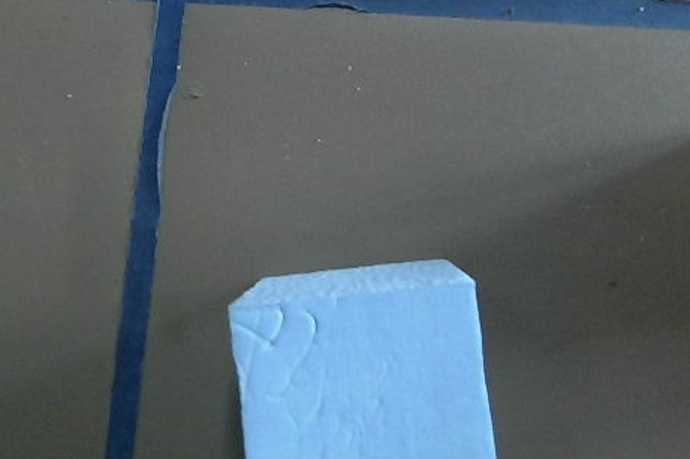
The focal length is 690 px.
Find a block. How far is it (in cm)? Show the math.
Location: (362, 392)
Edges: (242, 402), (484, 375)
Size in pixels = sqrt((484 - 242)^2 + (402 - 375)^2) = 244 px
Physical size: about 5.7 cm
Depth = focal length * physical size / size in pixels = 690 * 5.7 / 244 = 16.1 cm
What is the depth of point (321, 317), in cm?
16.5
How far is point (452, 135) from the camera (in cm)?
22.5
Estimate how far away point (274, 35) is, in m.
0.23
